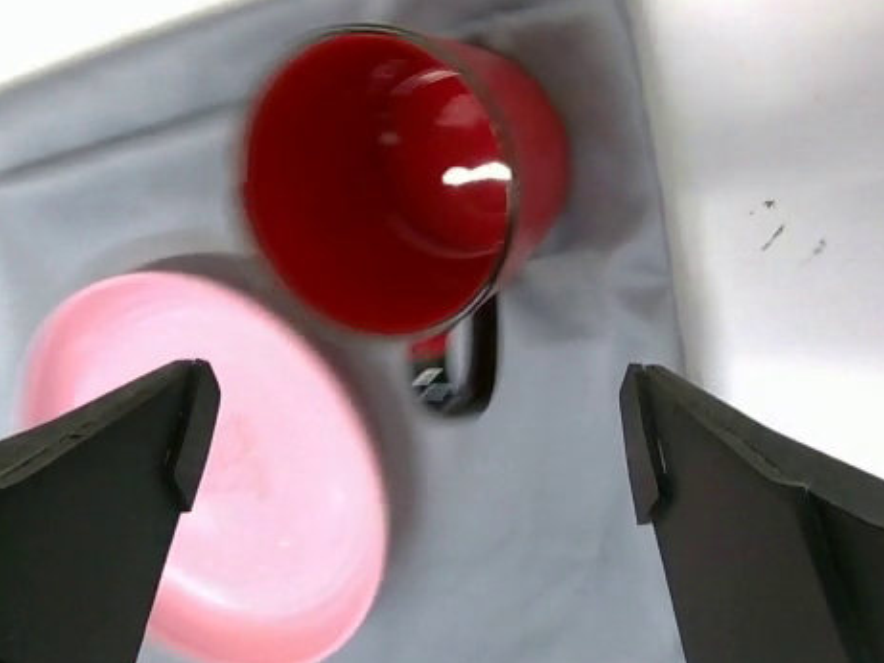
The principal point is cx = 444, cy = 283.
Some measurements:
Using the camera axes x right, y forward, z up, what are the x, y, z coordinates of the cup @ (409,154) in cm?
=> (-1.3, 28.5, 4.9)
